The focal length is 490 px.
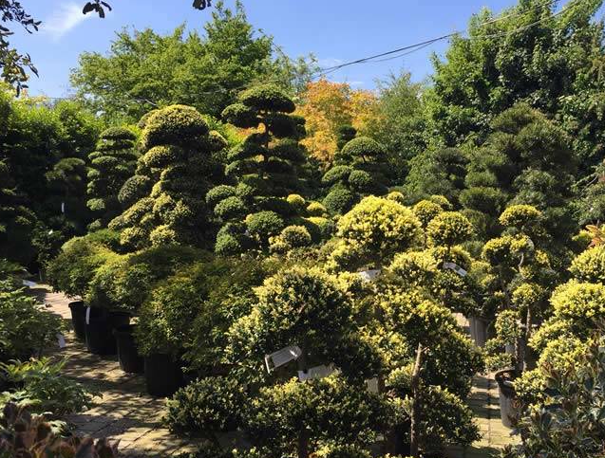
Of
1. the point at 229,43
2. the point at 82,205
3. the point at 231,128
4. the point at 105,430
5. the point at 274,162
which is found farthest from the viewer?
the point at 229,43

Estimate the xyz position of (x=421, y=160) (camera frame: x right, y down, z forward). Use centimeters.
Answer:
(350, -202, 1444)

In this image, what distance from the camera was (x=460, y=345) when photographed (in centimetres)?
366

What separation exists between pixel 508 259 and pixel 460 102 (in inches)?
391

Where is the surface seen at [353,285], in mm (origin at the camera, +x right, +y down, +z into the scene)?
(381, 423, 3621)

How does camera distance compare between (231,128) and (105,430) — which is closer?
(105,430)

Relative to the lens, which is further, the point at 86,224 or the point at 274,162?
the point at 86,224

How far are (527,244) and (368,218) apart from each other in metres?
2.69

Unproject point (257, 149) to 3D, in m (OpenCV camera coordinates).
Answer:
(-0.68, -1.22, 7.50)

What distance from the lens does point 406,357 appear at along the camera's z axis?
4086 mm

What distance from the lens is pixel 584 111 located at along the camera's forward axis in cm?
1181

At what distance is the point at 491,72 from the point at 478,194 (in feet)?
22.9

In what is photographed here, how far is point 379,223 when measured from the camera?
12.4 feet

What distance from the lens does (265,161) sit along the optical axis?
25.2ft

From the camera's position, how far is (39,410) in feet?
9.41

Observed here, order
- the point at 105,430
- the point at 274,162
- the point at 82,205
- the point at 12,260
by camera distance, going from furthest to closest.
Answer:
the point at 82,205, the point at 12,260, the point at 274,162, the point at 105,430

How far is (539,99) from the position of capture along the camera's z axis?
12.9 meters

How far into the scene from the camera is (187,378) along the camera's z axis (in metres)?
4.97

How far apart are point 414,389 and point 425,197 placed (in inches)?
288

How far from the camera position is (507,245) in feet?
18.4

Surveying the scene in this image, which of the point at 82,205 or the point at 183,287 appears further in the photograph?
the point at 82,205

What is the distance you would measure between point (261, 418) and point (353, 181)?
7.06 metres

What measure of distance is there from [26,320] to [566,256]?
6803mm
